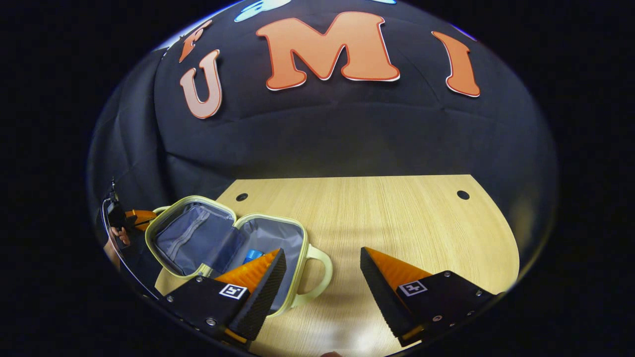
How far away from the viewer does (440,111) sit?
320 mm

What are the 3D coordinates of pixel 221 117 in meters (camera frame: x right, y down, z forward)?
(-0.361, -0.275, 0.456)

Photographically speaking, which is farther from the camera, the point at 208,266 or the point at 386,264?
the point at 208,266

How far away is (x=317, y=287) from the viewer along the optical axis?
10.37 inches

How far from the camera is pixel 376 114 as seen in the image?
0.387 meters

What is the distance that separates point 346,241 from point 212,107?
67.4 centimetres

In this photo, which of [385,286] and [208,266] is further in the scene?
[208,266]

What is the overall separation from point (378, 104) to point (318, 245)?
1.470 ft

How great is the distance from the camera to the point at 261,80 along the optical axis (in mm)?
353

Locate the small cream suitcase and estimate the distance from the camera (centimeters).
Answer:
(311, 277), 29.2 centimeters

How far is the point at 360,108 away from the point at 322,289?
0.508 metres

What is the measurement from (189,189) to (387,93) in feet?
3.464

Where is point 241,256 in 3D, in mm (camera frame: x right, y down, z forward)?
(-202, 212, 335)

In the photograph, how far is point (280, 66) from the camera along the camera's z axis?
1.035 ft

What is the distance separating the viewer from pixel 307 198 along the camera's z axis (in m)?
0.537

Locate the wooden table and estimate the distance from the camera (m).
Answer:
(397, 223), 0.385 m

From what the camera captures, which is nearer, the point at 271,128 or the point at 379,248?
the point at 379,248

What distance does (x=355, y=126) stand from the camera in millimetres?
429

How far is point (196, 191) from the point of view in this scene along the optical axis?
28.11 inches
